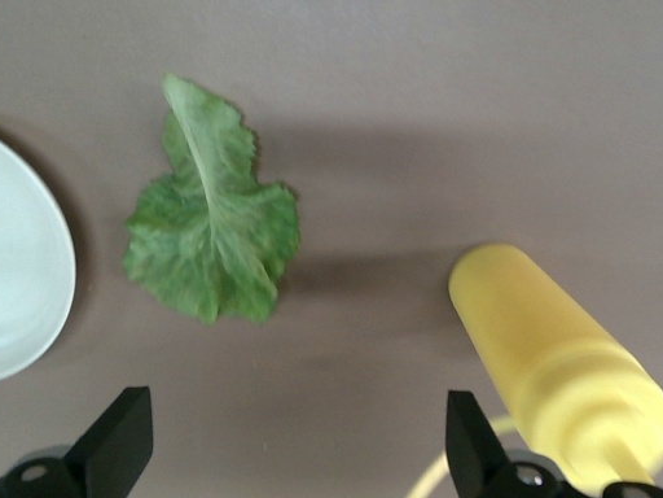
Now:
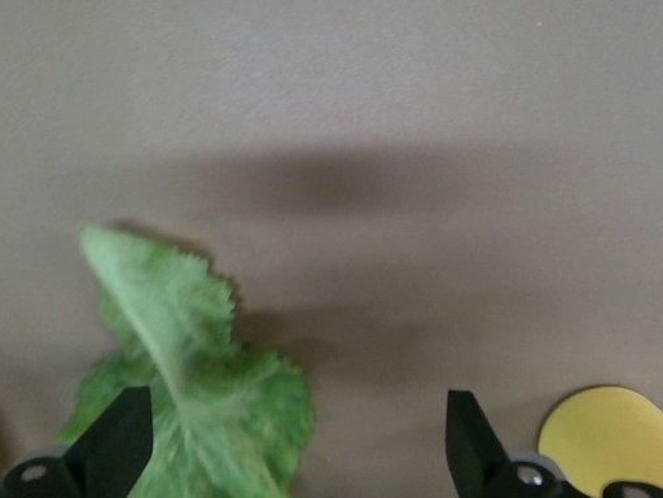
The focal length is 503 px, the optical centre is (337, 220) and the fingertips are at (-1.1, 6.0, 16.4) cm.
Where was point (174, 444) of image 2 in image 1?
[203, 237]
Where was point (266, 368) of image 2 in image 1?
[272, 192]
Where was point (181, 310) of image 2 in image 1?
[220, 144]
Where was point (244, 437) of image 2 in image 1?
[249, 244]
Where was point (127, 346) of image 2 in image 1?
[178, 168]
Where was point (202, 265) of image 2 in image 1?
[237, 116]
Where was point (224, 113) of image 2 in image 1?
[265, 12]
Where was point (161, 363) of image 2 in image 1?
[202, 177]
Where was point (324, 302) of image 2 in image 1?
[316, 157]
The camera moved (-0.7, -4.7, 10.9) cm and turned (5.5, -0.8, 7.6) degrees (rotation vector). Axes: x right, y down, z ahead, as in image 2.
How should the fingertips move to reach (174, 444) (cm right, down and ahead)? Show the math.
Same point in image 1: (203, 237)
Lens distortion: small
Without the rotation = (203, 237) rotated by (-5.5, 0.8, -7.6) degrees = (216, 303)
Disparity in y = 303 - 444 = -141 px
Pixels from centre = 303 - 220 = 83 px
Depth = (focal length × move down - pixels from centre × move ahead) / disparity = (503 × (-4.7) - 83 × 10.9) / (-141) = (-2364.1 - 904.7) / (-141) = -3268.8 / (-141) = 23.2 cm
Right of the camera ≈ -7.6 cm
Down from the camera ≈ 10.4 cm
Offset = (right, down, depth) - fingertips = (-7.6, 10.4, 23.2) - (-1.1, 6.0, 16.4) = (-6.5, 4.4, 6.8) cm
Between the fingers? no
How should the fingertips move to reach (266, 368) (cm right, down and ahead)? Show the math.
Same point in image 1: (272, 192)
Lens distortion: small
Without the rotation = (272, 192) rotated by (-5.5, 0.8, -7.6) degrees = (279, 249)
Disparity in y = 249 - 368 = -119 px
Pixels from centre = 249 - 220 = 29 px
Depth = (focal length × move down - pixels from centre × move ahead) / disparity = (503 × (-4.7) - 29 × 10.9) / (-119) = (-2364.1 - 316.1) / (-119) = -2680.2 / (-119) = 22.5 cm
Right of the camera = (x - centre x) × depth / focal length = (266 - 337) × 22.5 / 503 = -3.2 cm
Down from the camera = (y - centre y) × depth / focal length = (368 - 220) × 22.5 / 503 = 6.6 cm
Offset = (right, down, depth) - fingertips = (-3.2, 6.6, 22.5) - (-1.1, 6.0, 16.4) = (-2.1, 0.6, 6.1) cm
Between the fingers? no
